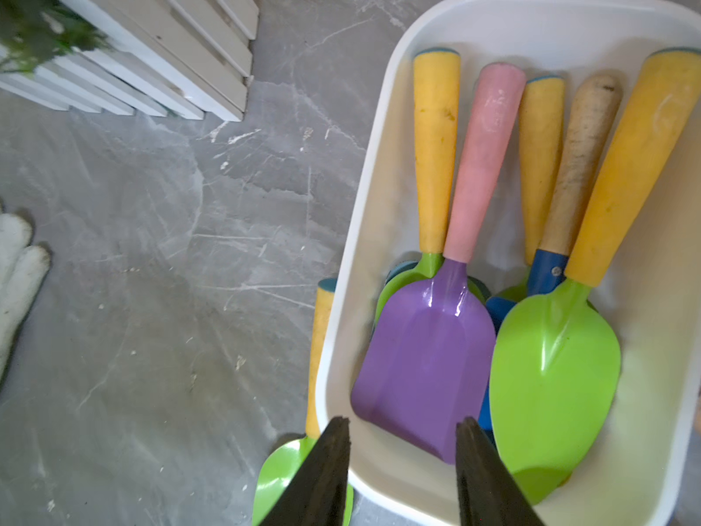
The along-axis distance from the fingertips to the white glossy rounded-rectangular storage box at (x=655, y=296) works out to 6.2 centimetres.
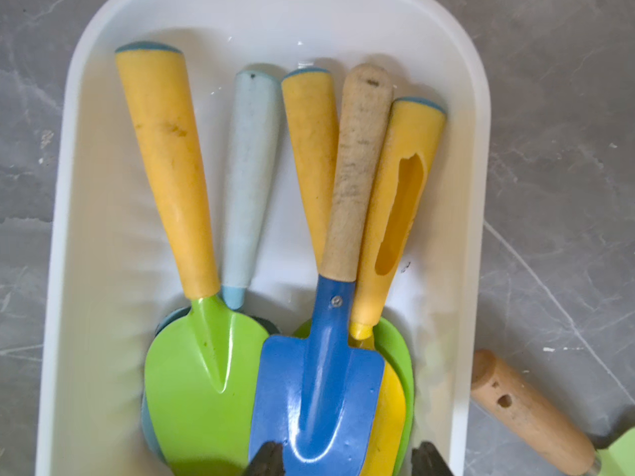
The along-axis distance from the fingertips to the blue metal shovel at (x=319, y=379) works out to 6.1 centimetres.
